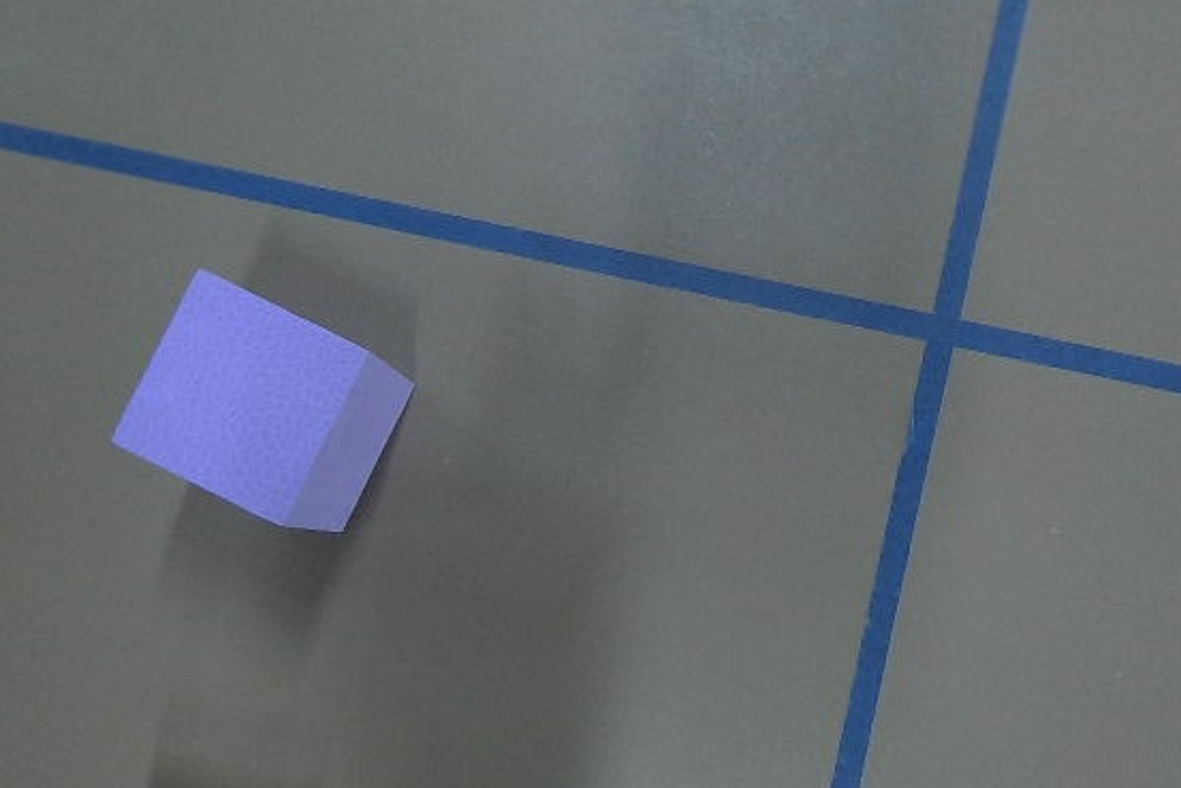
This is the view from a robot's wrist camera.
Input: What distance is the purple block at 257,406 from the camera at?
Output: 30.5 centimetres
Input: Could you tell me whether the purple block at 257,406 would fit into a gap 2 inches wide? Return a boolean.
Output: false
